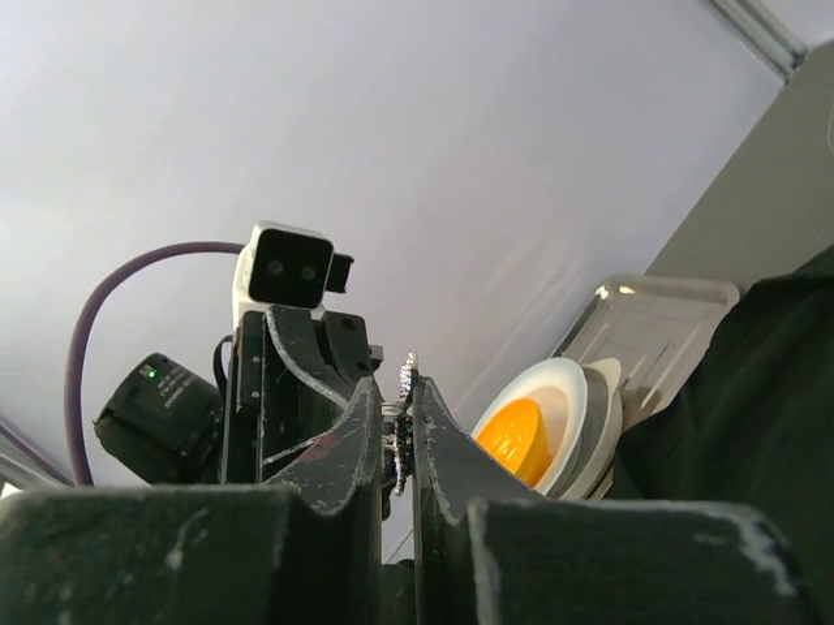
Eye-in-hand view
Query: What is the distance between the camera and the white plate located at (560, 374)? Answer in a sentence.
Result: The white plate located at (560, 374) sits about 54 cm away.
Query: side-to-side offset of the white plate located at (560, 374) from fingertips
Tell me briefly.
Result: Maybe 16 cm right.
